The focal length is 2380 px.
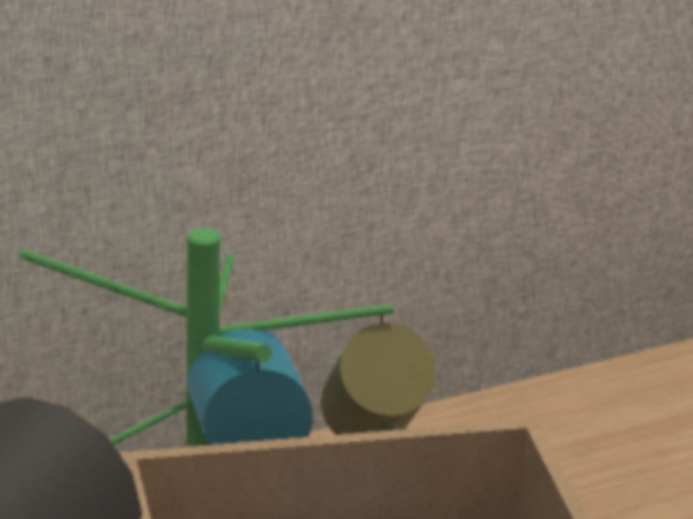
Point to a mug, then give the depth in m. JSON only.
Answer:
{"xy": [377, 381], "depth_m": 1.766}

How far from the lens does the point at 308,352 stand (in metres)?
2.090

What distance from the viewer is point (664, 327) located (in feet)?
7.479

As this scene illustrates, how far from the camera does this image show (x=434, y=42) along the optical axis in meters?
2.004

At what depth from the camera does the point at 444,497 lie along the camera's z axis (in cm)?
171.3

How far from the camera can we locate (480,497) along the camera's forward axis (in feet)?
5.642

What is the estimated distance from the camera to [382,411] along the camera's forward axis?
1759 millimetres

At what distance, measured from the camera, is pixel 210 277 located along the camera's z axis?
1.718 metres

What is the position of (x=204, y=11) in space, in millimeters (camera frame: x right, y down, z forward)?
(-112, -196, 1884)

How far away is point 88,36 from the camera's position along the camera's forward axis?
184.5 cm

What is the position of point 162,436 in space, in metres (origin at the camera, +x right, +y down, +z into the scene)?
(-0.159, 0.153, 2.055)
